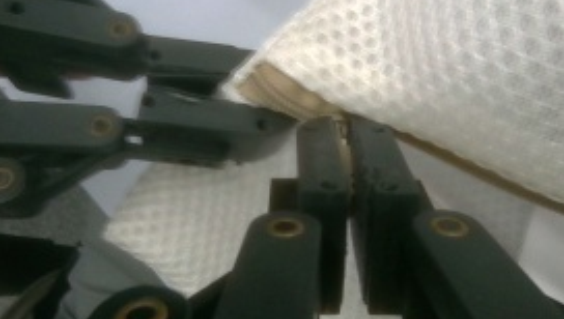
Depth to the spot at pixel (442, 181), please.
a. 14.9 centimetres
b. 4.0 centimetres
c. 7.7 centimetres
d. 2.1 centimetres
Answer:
a
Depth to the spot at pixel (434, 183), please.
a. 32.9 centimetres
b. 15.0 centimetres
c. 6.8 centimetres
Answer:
b
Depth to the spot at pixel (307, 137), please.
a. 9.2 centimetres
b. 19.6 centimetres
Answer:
a
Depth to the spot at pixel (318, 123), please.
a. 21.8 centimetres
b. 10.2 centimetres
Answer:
b
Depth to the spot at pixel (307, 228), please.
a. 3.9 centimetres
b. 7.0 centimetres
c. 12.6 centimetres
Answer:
b
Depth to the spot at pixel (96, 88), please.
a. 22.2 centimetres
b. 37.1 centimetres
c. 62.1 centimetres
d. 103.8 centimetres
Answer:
a
